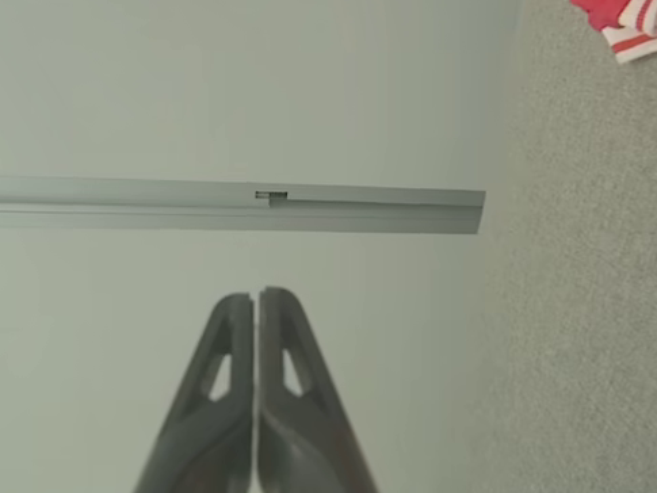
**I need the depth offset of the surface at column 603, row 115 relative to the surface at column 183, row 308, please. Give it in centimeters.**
-51.4

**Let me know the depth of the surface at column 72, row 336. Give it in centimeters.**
79.6

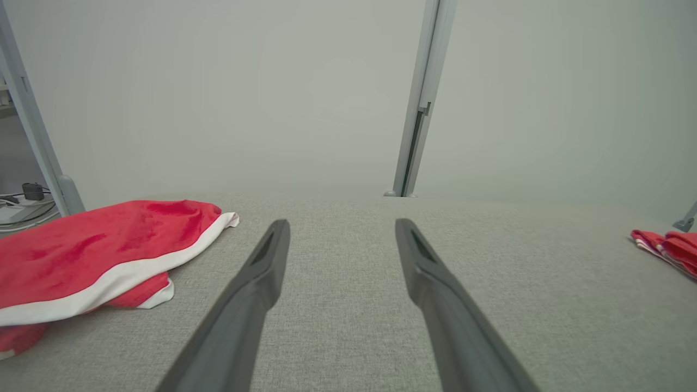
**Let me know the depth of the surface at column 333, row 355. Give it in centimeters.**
20.9

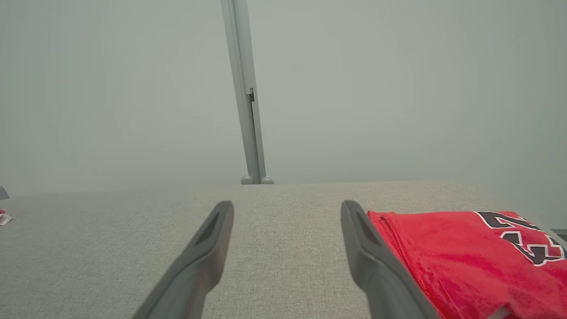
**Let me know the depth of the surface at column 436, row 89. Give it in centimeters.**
68.2

